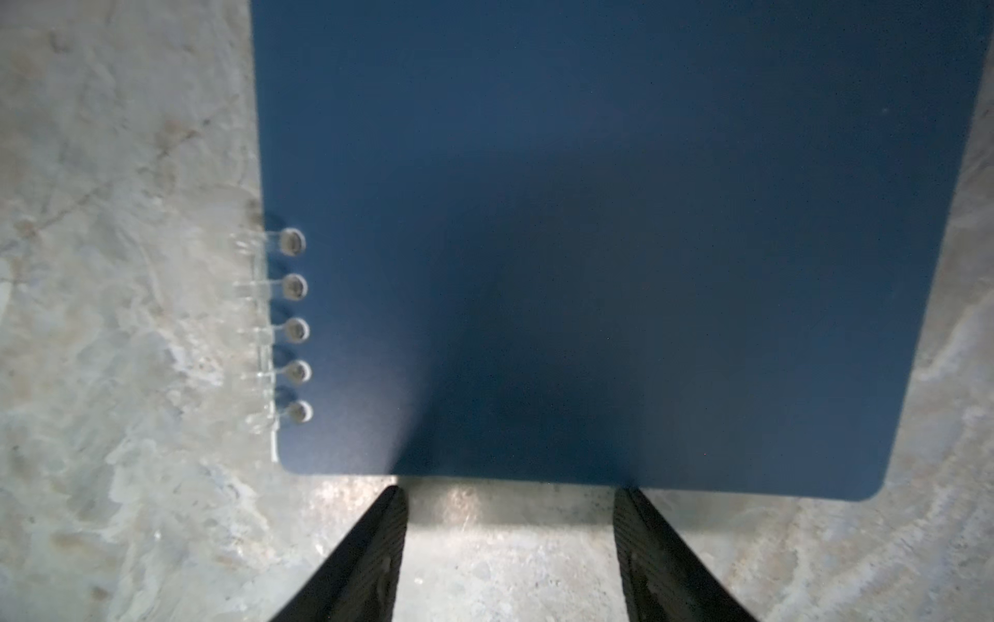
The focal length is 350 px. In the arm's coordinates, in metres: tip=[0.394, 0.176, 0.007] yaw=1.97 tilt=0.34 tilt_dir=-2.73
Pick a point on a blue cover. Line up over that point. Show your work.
Blue cover: pixel (619, 208)
Going straight down, the gripper lands at: (506, 493)
Gap right in the image ~ 0.028 m
Gap up in the image ~ 0.074 m
Image right, in the arm's axes = (cos(yaw), sin(yaw)) = (cos(1.97), sin(1.97)) = (-0.389, 0.921)
Image up, in the arm's axes = (-sin(yaw), cos(yaw)) = (-0.921, -0.389)
Move = gap right * image right + gap up * image up = 0.028 * (-0.389, 0.921) + 0.074 * (-0.921, -0.389) = (-0.079, -0.003) m
Target = tip + move = (0.394, 0.176) + (-0.079, -0.003) = (0.315, 0.173) m
Distance to move = sqrt((-0.079)**2 + (-0.003)**2) = 0.079 m
Lined up to begin with (within 0.02 m)? 0.079 >= 0.02, so no
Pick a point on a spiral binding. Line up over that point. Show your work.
Spiral binding: pixel (284, 240)
Going straight down, the gripper lands at: (506, 493)
Gap right in the image ~ -0.057 m
Gap up in the image ~ 0.066 m
Image right, in the arm's axes = (cos(yaw), sin(yaw)) = (cos(1.97), sin(1.97)) = (-0.389, 0.921)
Image up, in the arm's axes = (-sin(yaw), cos(yaw)) = (-0.921, -0.389)
Move = gap right * image right + gap up * image up = -0.057 * (-0.389, 0.921) + 0.066 * (-0.921, -0.389) = (-0.039, -0.078) m
Target = tip + move = (0.394, 0.176) + (-0.039, -0.078) = (0.355, 0.098) m
Distance to move = sqrt((-0.039)**2 + (-0.078)**2) = 0.087 m
Lined up to begin with (within 0.02 m)? 0.087 >= 0.02, so no
